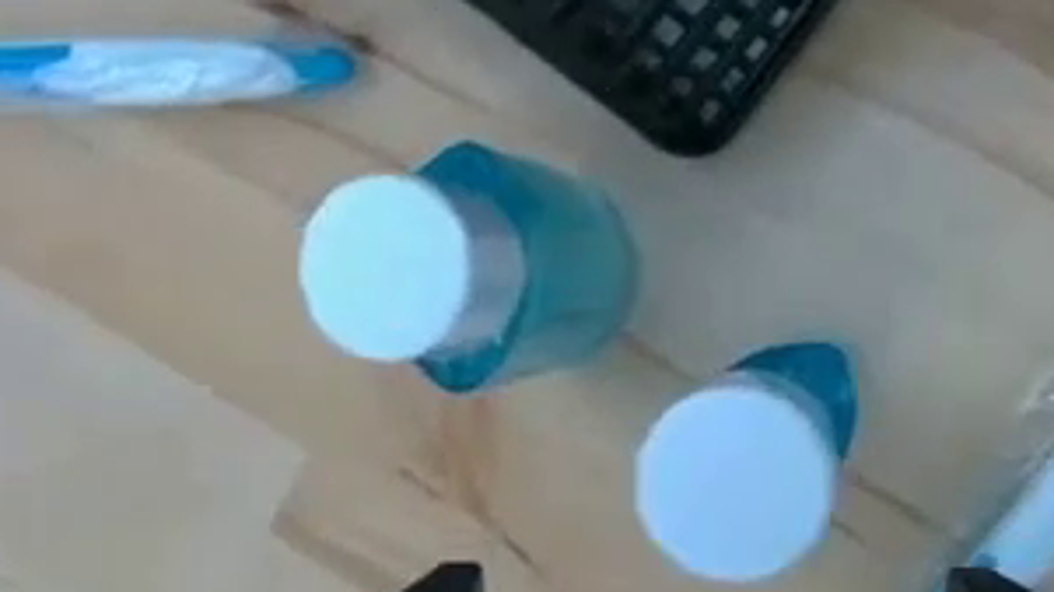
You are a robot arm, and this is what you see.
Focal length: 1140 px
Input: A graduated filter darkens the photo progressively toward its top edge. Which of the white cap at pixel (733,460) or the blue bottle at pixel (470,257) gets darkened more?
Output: the blue bottle
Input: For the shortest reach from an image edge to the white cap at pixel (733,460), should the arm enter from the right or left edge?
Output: right
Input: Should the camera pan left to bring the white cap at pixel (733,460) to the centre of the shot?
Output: no
